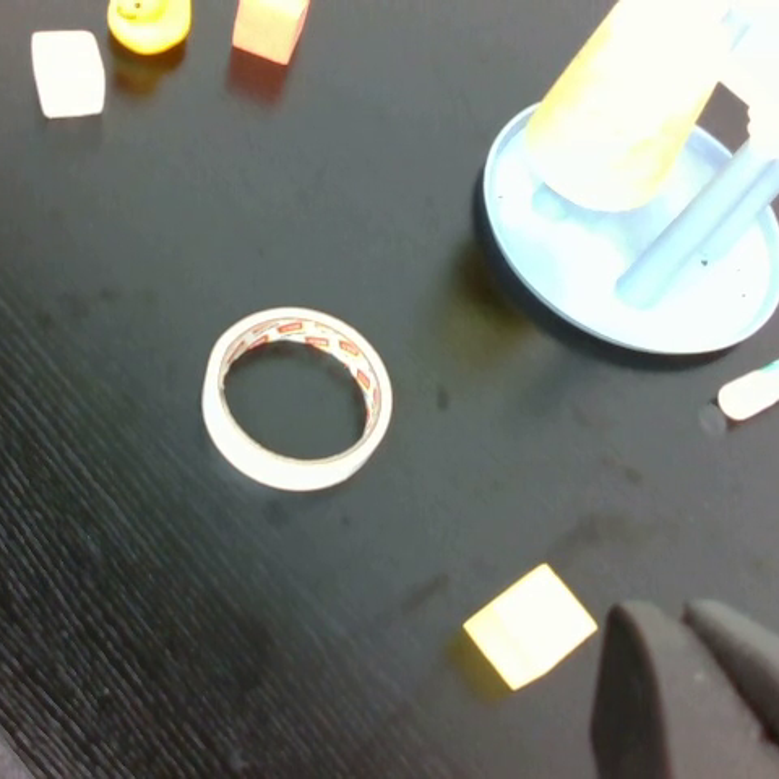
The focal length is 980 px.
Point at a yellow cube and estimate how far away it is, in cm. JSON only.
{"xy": [529, 624], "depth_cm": 42.5}
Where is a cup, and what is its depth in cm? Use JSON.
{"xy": [625, 101], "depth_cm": 47.5}
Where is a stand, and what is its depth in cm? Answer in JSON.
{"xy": [573, 299], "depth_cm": 56.5}
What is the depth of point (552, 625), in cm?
42.6
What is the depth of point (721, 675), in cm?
9.3
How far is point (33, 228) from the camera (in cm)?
50.7
